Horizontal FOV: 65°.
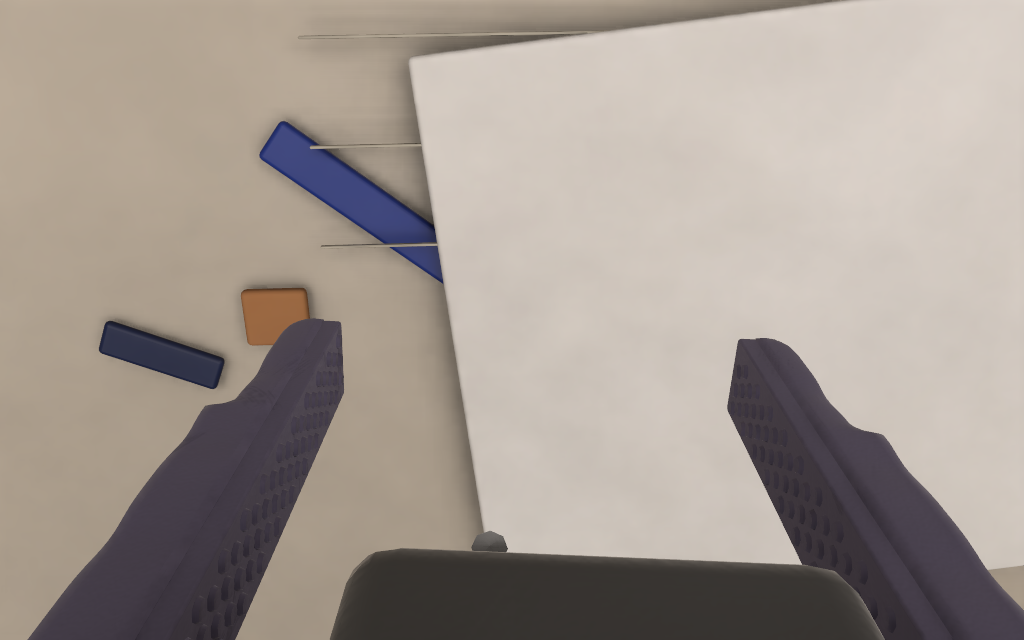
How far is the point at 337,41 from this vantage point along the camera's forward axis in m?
0.27

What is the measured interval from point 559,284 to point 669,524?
11.6cm

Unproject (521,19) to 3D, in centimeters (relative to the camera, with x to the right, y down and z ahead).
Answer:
(0.3, -10.0, 26.8)

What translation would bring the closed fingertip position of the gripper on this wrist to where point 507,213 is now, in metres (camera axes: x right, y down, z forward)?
(-0.007, -0.047, 0.111)

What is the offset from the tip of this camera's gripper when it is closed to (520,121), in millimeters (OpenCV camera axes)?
(-3, -76, 100)

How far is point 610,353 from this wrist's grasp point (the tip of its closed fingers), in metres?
0.14

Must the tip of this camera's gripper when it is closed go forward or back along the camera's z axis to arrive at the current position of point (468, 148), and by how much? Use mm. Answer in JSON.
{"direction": "forward", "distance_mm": 103}

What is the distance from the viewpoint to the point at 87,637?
3.25 inches

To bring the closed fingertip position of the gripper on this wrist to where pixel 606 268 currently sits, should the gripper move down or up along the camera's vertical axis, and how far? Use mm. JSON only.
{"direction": "up", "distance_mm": 28}

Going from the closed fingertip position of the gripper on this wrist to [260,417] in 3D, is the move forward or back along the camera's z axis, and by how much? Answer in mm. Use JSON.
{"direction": "back", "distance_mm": 43}

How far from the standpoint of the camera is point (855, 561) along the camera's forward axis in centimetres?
10.6

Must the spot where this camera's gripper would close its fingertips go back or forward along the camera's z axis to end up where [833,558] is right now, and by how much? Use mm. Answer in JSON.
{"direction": "back", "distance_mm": 56}

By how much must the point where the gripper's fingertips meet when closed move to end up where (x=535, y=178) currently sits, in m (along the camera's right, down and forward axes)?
(0.003, -0.058, 0.107)

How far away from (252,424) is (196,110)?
0.613ft

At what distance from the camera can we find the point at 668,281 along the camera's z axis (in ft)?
0.96

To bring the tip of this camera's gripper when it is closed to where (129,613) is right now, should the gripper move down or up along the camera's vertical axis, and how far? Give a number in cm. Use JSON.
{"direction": "down", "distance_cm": 2.2}

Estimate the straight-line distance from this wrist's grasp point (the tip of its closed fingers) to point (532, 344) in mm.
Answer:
130

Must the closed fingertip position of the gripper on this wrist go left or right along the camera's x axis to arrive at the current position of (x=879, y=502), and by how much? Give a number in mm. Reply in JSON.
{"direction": "right", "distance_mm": 45}

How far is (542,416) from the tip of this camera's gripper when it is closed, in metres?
0.14

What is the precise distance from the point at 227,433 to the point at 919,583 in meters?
0.10
